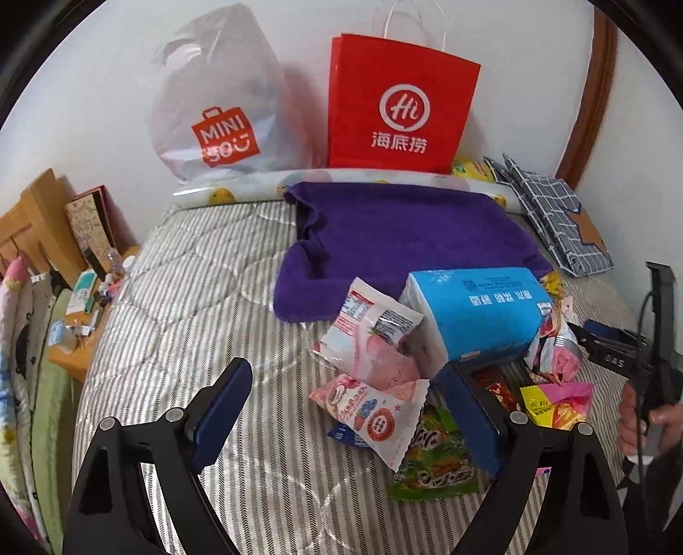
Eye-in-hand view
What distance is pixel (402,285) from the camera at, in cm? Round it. 24
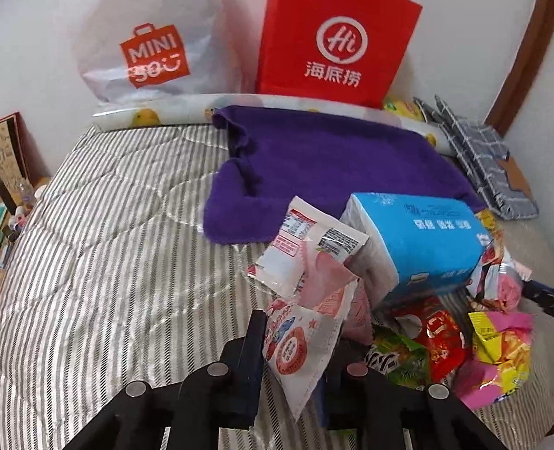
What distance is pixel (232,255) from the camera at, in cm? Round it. 22
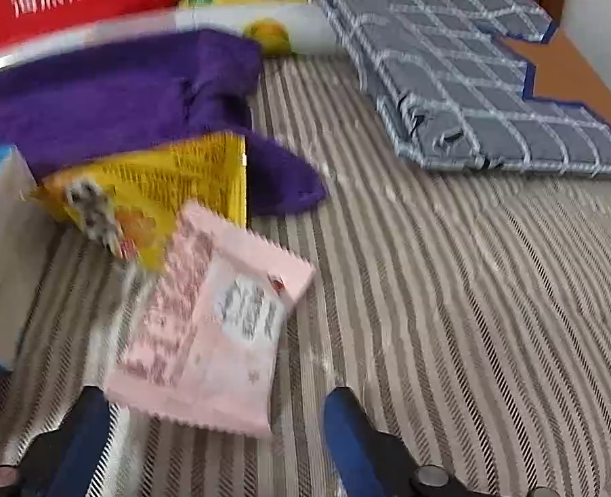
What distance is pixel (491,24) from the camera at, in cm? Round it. 35
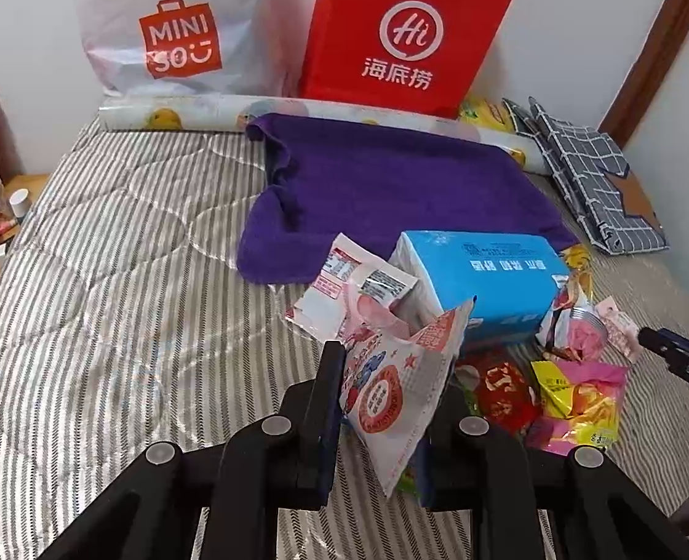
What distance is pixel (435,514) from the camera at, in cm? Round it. 20
